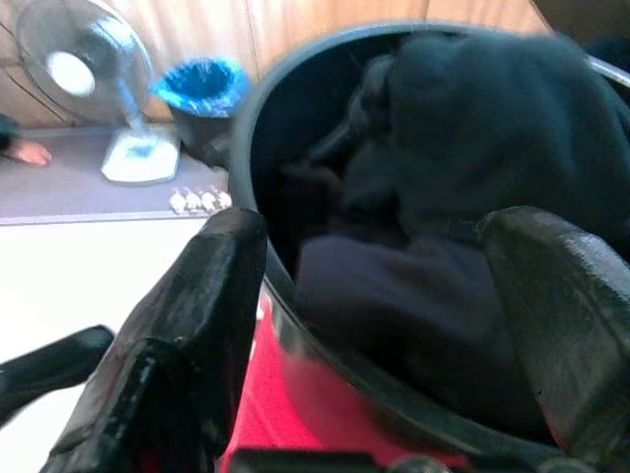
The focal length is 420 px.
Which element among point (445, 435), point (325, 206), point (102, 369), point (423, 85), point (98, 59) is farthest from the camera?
point (98, 59)

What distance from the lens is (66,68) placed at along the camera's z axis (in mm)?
1024

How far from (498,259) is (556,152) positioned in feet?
0.257

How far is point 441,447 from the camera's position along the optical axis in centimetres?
13.0

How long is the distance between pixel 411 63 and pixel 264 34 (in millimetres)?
1270

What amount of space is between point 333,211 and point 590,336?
0.630ft

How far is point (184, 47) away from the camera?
124.3 cm

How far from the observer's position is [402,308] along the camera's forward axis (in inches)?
5.23

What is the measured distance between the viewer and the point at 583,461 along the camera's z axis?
65 mm

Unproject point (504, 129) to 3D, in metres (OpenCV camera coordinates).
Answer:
(0.070, -0.040, 0.156)

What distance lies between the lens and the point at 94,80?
1.100 metres

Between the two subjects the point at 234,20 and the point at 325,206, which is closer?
the point at 325,206

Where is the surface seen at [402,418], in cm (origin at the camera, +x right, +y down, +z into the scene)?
(2.7, 5.7, 13.1)

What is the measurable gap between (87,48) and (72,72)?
10.0cm

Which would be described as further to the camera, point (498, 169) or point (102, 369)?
point (498, 169)

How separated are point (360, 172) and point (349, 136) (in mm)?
44

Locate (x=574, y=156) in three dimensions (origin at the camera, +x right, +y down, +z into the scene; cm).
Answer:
(9.3, -2.9, 14.9)

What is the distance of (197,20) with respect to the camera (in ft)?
3.905

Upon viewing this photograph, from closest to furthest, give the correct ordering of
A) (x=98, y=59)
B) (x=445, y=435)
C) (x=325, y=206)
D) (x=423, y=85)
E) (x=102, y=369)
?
(x=102, y=369)
(x=445, y=435)
(x=423, y=85)
(x=325, y=206)
(x=98, y=59)

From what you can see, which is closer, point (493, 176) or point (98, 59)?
point (493, 176)

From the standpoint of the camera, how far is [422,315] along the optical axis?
0.428 feet

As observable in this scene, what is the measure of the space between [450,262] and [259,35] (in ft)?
4.413

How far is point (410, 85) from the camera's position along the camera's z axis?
18.0 cm
